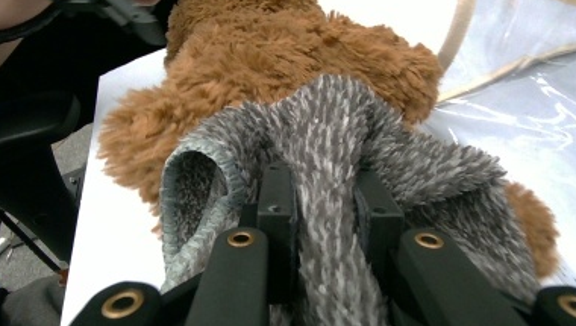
What's the depth of the grey cloth at (x=387, y=155) in this frame (millimetres)?
=> 108mm
Judge whether the point at (x=317, y=141) lies more than 200mm away from the camera. Return a boolean.
=> false
Depth estimate for the point at (x=12, y=175), please. I need it in millimetres.
=> 381mm
I want to know how far the point at (x=493, y=182) is from the camera. I need it in millimetres.
=> 96mm
i need the depth for the point at (x=175, y=188)
I need it in millimetres.
=> 112mm
